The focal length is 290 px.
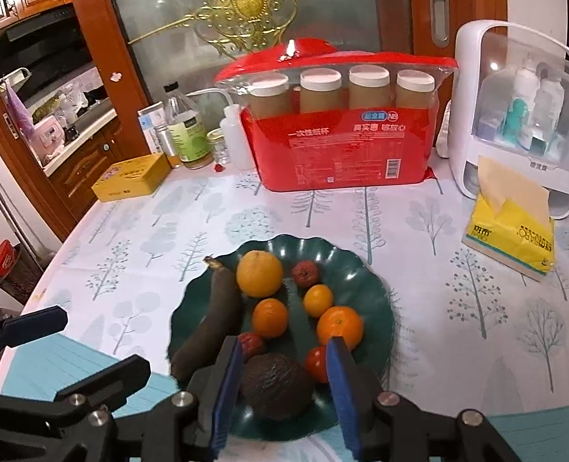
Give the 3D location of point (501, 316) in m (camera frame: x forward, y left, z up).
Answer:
(0.258, -0.257, -0.091)

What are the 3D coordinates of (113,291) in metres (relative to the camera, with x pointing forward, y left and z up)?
(0.386, 0.270, -0.087)

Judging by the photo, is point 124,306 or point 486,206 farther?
point 124,306

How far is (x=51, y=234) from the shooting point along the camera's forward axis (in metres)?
1.12

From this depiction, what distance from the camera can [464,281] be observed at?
302mm

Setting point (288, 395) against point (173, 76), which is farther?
point (173, 76)

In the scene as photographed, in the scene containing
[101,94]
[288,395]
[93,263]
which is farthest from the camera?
[101,94]

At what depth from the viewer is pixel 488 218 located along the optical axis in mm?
302

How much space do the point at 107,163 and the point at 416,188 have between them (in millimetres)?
1601

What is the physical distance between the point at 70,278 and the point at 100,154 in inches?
48.29

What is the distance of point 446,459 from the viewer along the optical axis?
52mm

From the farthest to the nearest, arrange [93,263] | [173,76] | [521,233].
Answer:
[173,76]
[93,263]
[521,233]

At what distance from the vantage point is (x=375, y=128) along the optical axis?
0.37m

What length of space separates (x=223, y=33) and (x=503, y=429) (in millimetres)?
765

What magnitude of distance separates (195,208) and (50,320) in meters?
0.36

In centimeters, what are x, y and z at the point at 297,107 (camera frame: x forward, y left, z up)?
(36.7, -1.7, 16.9)

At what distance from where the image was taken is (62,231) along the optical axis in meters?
1.09

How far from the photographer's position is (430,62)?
12.07 inches

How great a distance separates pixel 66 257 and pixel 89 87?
1.98m

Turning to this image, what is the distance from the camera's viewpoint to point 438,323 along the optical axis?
0.27 m

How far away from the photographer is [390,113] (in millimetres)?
349

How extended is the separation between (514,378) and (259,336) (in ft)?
0.94

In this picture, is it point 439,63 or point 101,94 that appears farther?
point 101,94
